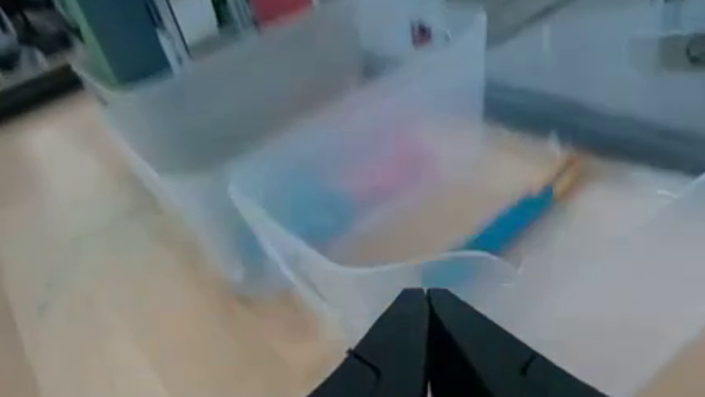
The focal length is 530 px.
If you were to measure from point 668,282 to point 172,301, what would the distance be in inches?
9.49

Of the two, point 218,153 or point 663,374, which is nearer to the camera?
point 663,374

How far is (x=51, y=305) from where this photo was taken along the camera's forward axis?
309mm

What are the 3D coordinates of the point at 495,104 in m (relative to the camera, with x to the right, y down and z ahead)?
(0.091, -0.059, 0.334)

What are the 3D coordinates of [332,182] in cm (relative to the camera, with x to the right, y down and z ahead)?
(-1.0, -0.7, 25.4)

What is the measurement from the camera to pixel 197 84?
0.332 m

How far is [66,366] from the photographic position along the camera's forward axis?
0.266 metres

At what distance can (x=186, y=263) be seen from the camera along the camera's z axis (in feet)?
1.023

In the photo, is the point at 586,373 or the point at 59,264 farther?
the point at 59,264

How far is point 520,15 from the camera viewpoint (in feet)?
9.140

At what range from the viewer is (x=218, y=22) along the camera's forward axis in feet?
2.053

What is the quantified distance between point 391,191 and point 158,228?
164mm

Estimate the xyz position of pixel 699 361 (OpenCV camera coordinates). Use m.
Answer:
(0.129, 0.061, 0.189)

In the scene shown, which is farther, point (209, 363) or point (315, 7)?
point (315, 7)

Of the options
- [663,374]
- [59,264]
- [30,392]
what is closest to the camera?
[663,374]

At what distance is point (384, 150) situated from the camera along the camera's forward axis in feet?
0.865

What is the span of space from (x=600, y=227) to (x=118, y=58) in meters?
0.287

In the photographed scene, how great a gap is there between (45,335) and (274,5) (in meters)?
0.257

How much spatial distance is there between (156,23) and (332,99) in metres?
0.132

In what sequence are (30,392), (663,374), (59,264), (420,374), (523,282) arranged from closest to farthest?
(420,374)
(663,374)
(523,282)
(30,392)
(59,264)

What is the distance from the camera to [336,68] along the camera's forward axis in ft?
1.290

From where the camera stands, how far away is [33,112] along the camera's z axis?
0.599 meters

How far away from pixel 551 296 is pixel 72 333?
0.246m
